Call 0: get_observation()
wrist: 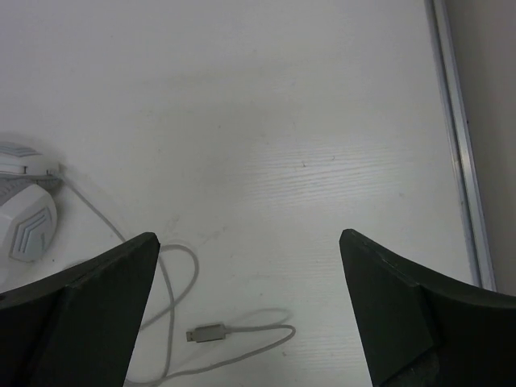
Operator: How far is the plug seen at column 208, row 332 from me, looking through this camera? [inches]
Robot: 15 inches.
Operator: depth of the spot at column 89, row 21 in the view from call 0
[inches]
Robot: 18 inches.
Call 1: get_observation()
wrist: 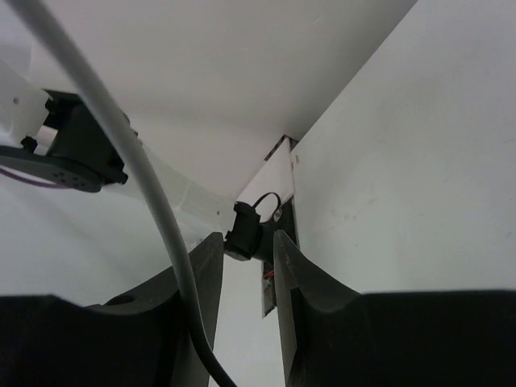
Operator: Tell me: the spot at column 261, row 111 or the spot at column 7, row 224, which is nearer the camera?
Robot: The spot at column 261, row 111.
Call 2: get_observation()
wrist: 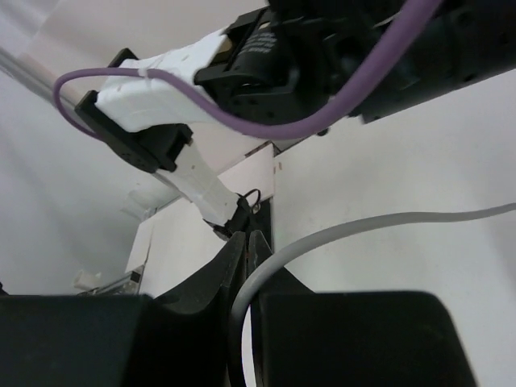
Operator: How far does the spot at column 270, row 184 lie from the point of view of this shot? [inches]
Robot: 31 inches.
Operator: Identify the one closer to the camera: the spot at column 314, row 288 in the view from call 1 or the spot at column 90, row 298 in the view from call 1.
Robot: The spot at column 314, row 288 in the view from call 1.
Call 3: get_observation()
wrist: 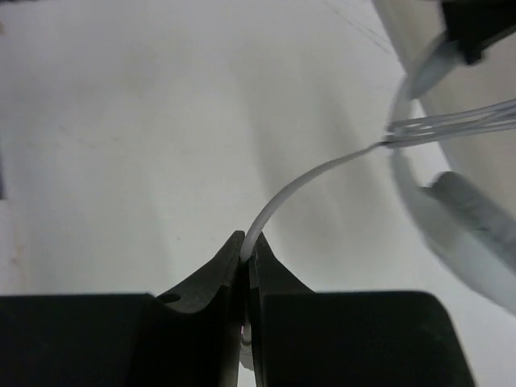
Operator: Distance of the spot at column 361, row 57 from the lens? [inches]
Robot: 23 inches.
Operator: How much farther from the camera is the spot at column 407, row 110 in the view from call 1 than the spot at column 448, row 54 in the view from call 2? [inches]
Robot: 12 inches.
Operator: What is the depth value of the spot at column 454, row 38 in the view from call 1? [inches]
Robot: 16 inches.
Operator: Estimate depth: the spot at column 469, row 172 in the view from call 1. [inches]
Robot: 13 inches.
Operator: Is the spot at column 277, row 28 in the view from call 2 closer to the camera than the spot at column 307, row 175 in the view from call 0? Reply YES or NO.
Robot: YES.
